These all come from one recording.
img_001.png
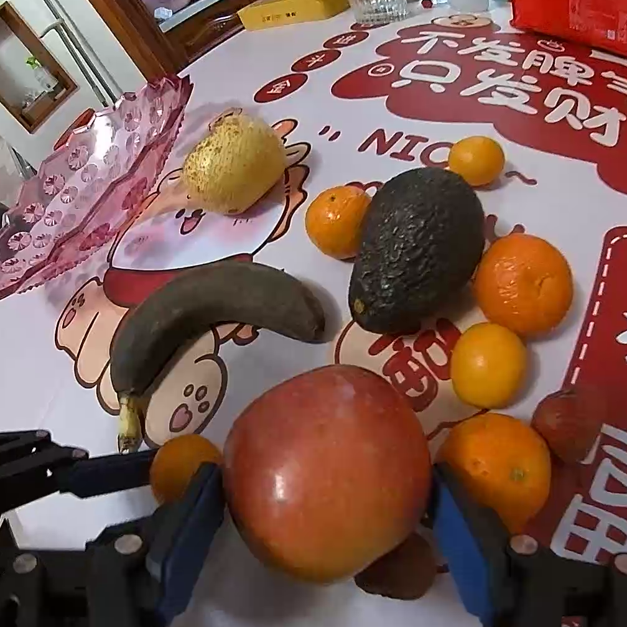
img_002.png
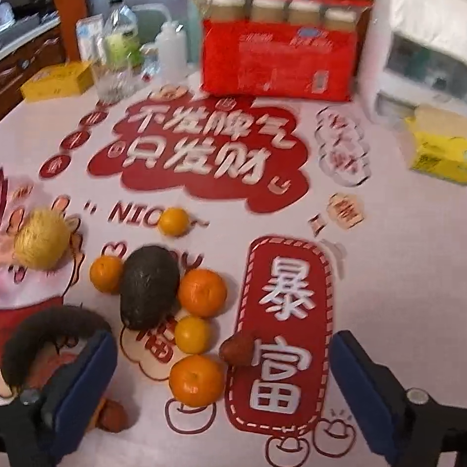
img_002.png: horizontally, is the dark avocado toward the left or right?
left
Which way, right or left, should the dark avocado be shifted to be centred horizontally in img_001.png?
left
